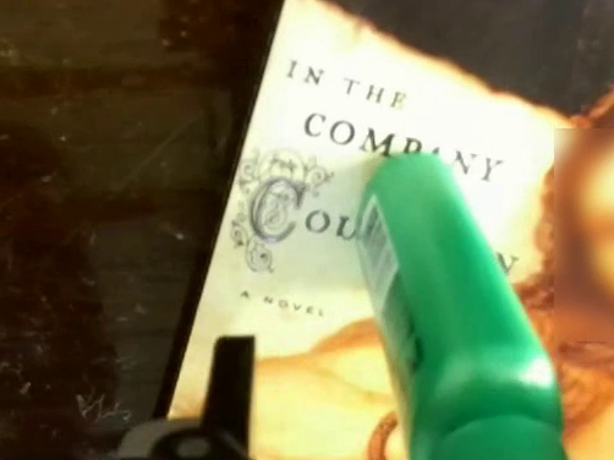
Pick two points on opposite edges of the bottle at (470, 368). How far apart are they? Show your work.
True size ≈ 2.5 cm
Edge pixels: (396, 387), (544, 350)
Size in pixels = √((544 − 396)² + (387 − 350)²) = 153 px
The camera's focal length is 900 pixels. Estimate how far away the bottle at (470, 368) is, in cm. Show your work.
Depth = focal length × true size / size in pixels = 900 × 2.5 / 153 = 14.7 cm
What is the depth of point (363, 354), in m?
0.230
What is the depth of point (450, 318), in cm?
14.9
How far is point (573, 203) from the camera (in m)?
0.208
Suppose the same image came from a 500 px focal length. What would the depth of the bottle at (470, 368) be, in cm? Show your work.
Depth = focal length × true size / size in pixels = 500 × 2.5 / 153 = 8.2 cm
